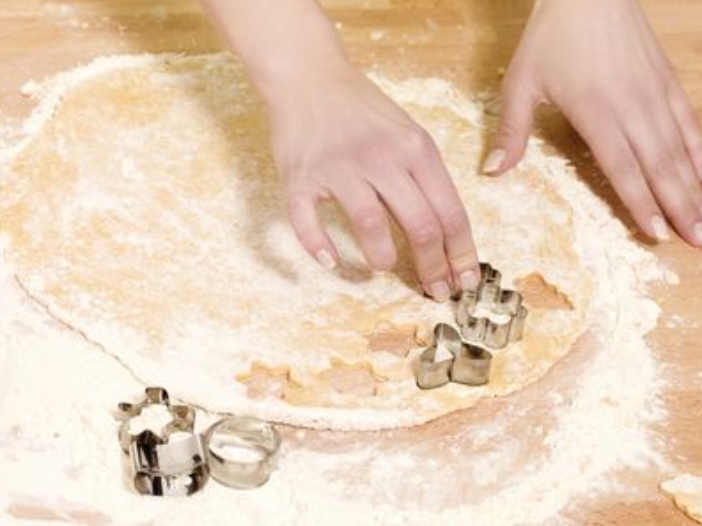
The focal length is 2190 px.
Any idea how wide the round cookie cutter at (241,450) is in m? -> 0.04 m
